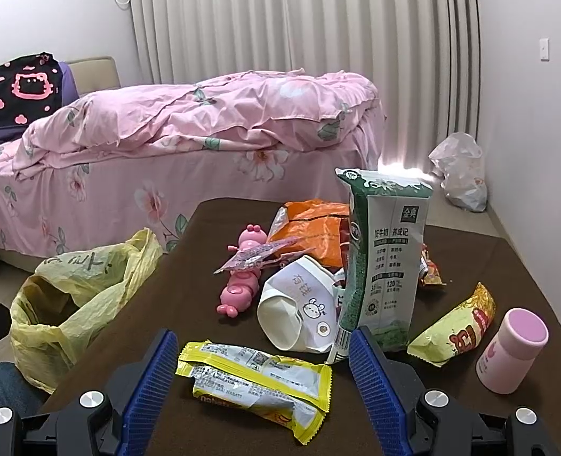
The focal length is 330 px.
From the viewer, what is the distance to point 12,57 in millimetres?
1397

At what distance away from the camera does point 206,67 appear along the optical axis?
7.811 feet

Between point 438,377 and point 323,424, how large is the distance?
0.119 metres

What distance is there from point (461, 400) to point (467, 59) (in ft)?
7.563

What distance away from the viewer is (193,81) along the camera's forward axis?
245.7 cm

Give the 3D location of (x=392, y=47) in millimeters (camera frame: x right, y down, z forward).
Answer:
(779, -1251, 1937)

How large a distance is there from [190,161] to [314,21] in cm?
191.6

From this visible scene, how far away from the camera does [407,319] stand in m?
0.259

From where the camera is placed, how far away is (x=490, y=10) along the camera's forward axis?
1357 mm

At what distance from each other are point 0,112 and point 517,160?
9.100ft

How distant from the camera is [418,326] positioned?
1.037ft

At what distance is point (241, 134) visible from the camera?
0.643 metres

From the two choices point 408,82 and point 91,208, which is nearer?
point 91,208

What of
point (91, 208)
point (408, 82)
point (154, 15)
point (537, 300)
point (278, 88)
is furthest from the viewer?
point (154, 15)

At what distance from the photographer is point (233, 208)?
553 millimetres

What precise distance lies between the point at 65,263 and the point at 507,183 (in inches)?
71.52

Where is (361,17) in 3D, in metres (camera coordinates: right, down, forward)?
(0.574, -1.459, 1.896)

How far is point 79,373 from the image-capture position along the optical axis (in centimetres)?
24.0

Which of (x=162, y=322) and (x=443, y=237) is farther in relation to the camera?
(x=443, y=237)

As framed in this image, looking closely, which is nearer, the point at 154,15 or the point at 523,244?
the point at 523,244

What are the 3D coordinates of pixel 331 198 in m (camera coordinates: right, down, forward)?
(0.099, -0.058, 0.632)

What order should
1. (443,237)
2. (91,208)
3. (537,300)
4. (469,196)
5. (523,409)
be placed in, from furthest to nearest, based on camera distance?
1. (469,196)
2. (91,208)
3. (443,237)
4. (537,300)
5. (523,409)

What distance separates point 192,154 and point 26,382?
1.790 feet
